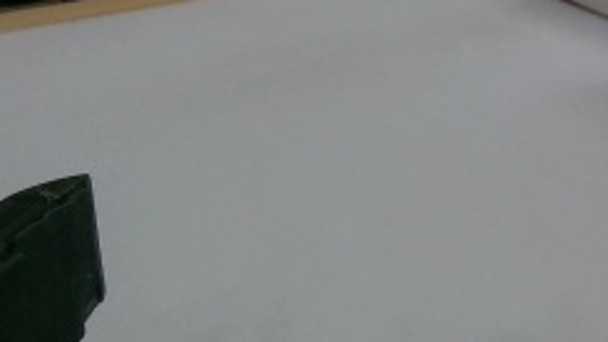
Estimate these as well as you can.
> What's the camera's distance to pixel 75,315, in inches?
3.1
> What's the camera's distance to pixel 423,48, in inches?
14.6
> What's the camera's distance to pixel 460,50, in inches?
14.6
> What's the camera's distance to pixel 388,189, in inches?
9.8
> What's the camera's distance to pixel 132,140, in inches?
10.9
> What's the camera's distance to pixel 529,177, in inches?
10.2
